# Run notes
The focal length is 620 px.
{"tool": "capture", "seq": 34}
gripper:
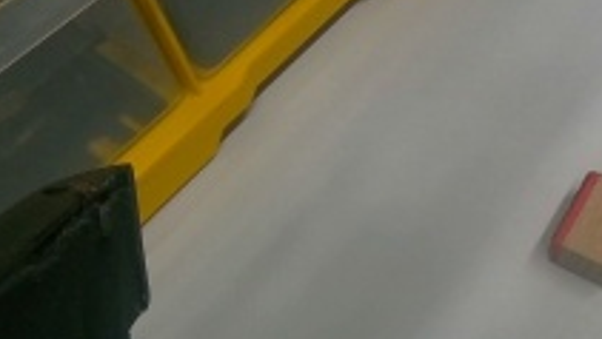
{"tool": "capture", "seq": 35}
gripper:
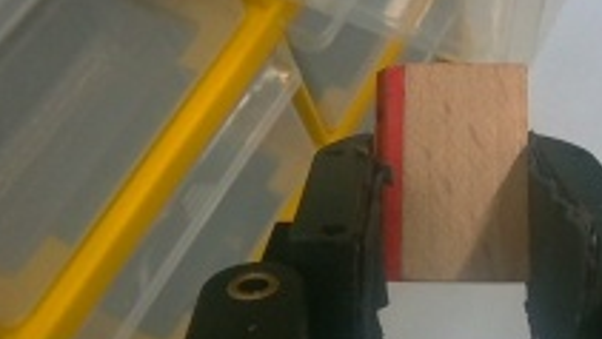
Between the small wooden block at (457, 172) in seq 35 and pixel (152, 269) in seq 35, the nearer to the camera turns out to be the small wooden block at (457, 172) in seq 35.
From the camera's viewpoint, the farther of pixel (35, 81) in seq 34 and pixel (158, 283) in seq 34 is pixel (158, 283) in seq 34.
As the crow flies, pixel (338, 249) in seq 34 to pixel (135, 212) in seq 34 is 15.6 cm.
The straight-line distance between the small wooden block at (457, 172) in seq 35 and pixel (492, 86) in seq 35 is 1.3 cm.
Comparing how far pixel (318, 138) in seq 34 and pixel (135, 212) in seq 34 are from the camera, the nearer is pixel (135, 212) in seq 34.
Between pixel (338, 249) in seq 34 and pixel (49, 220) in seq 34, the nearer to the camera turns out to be pixel (49, 220) in seq 34.
